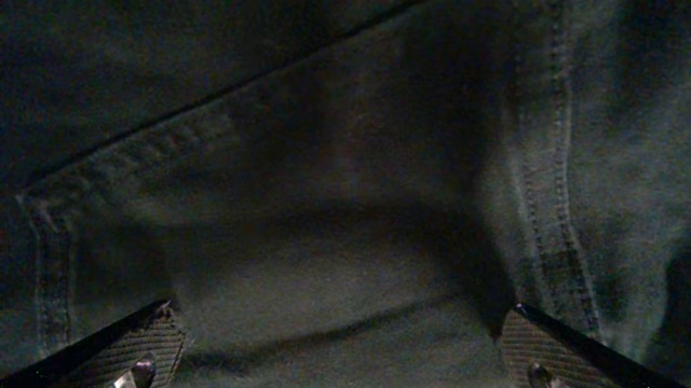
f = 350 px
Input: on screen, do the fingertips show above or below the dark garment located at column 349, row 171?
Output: below
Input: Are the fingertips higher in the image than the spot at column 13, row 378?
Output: yes
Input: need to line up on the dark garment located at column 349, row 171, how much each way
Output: 0.002 m to the right / 0.033 m up
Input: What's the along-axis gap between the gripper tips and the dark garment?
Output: 0.026 m
